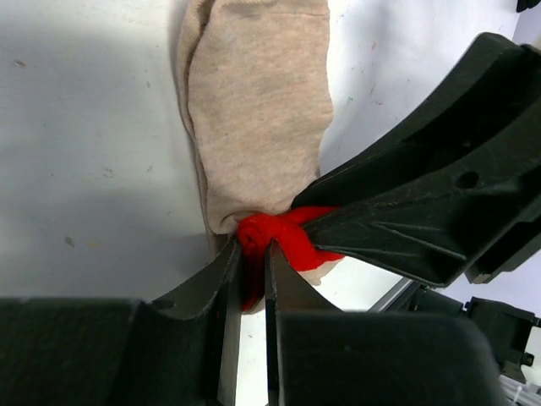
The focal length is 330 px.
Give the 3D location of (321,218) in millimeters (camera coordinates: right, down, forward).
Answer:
(25, 7, 160)

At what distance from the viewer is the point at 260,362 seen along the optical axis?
0.215 meters

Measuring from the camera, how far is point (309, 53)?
5.87 inches

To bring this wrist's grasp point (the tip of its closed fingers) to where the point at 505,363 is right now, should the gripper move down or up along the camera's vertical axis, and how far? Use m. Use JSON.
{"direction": "down", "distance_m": 0.162}

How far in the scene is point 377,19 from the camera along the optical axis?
20.4 centimetres

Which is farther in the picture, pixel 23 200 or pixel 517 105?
pixel 517 105

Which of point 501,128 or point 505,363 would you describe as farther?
point 505,363

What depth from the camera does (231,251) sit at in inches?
4.78

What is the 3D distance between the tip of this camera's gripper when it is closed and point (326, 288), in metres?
0.131

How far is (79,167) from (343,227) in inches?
4.29

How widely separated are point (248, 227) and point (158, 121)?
0.175ft

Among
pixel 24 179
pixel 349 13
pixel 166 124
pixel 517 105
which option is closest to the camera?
pixel 24 179

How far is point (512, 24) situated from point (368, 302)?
1.617 ft

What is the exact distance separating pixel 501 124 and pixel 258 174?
0.110 meters

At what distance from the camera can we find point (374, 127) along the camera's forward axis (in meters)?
0.245

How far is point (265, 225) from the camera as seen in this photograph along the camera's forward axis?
139 mm

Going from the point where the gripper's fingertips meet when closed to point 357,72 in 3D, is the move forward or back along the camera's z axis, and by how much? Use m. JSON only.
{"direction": "forward", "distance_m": 0.055}

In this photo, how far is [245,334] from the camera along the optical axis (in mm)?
193

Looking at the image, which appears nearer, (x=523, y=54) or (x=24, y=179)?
(x=24, y=179)

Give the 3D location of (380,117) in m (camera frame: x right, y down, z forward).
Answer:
(0.084, -0.066, 0.248)

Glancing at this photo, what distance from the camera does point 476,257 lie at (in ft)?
0.479

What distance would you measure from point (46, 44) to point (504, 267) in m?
0.197

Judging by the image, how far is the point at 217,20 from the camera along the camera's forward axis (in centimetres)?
11.1

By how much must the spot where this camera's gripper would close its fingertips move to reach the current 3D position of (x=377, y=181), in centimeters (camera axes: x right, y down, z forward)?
(6.4, -3.0, 2.8)

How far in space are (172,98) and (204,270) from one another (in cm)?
6.1

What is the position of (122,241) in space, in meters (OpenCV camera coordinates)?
(-0.052, 0.013, 0.117)

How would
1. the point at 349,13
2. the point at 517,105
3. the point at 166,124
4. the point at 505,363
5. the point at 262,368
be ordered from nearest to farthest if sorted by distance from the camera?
1. the point at 166,124
2. the point at 517,105
3. the point at 349,13
4. the point at 262,368
5. the point at 505,363
